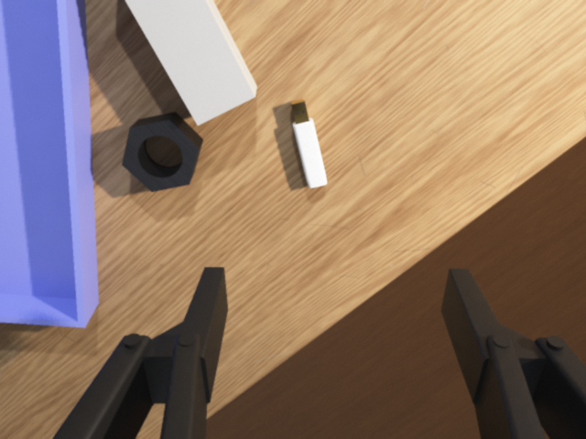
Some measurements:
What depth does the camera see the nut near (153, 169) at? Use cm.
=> Maybe 29.9 cm.
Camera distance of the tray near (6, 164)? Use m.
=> Estimated at 0.304 m.
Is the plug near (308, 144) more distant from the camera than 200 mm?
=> yes
